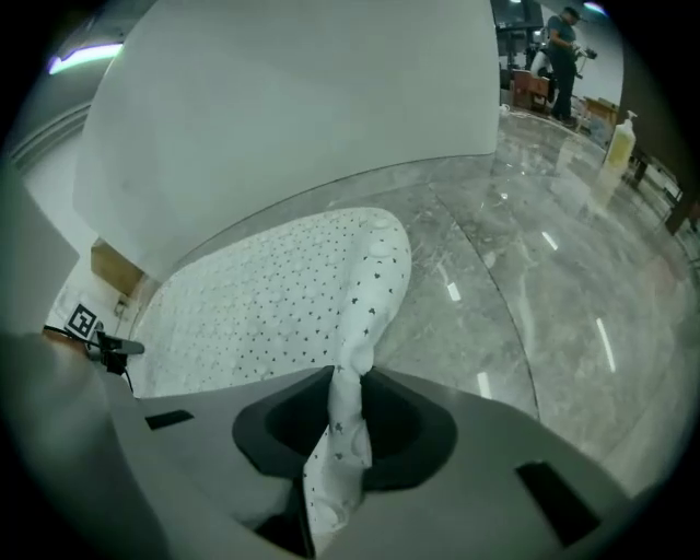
Say the depth of the surface at x=362, y=143. Answer: ~29.7 cm
Say the depth of the surface at x=357, y=152. Answer: ~31.0 cm
Say the depth of the surface at x=218, y=187. Answer: ~32.9 cm
Say the depth of the surface at x=284, y=190. Answer: ~36.3 cm
Say the depth of the surface at x=427, y=155. Answer: ~31.2 cm
